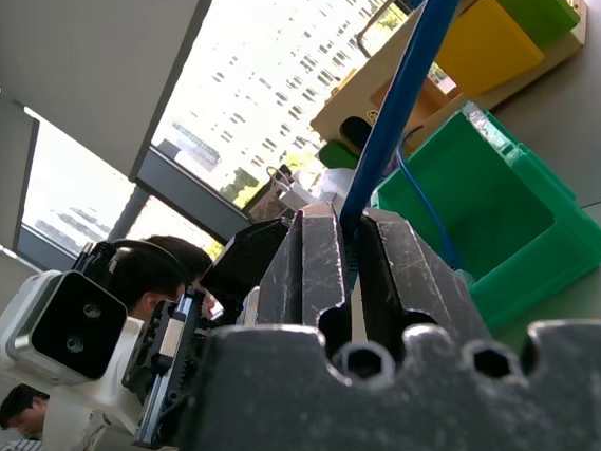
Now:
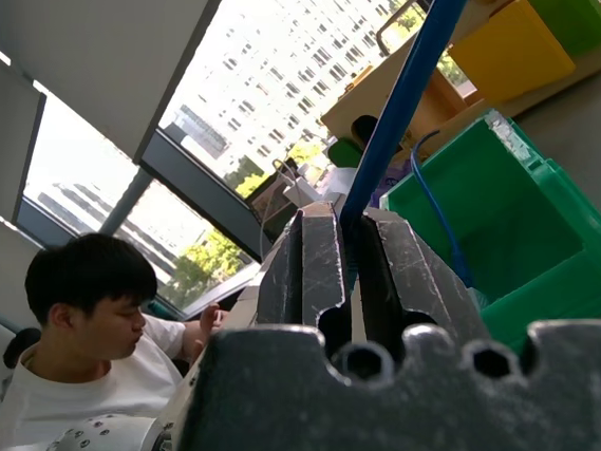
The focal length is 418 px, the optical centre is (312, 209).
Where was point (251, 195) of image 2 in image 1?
[248, 205]
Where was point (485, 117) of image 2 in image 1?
[462, 109]
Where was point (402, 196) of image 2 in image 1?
[391, 191]
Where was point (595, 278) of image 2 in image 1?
[567, 249]
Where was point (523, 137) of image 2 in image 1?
[497, 125]
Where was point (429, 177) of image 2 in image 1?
[415, 171]
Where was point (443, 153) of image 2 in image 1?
[425, 147]
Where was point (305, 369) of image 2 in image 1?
on the gripper
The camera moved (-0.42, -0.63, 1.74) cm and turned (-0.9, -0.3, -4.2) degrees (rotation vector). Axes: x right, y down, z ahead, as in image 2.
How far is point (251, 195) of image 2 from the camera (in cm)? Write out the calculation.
Same point in image 1: (248, 205)
Lens distortion: small
Without the rotation = (248, 205) rotated by (0.9, 0.3, 4.2) degrees = (251, 194)
Shift in y = 194 - 195 = -1 px, too small to triangulate
Depth: about 124.8 cm
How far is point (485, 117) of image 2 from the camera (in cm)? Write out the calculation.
Same point in image 1: (462, 109)
Lens distortion: small
Without the rotation = (462, 109) rotated by (0.9, 0.3, 4.2) degrees = (472, 113)
Shift in x = 472 - 485 = -13 px
Pixels from centre = 472 - 312 = 160 px
Depth = (focal length * move right - pixels from centre * move ahead) / shift = (418 * (-0.42) - 160 * 1.74) / (-13) = (-175.56 - 278.4) / (-13) = -453.96 / (-13) = 34.9 cm
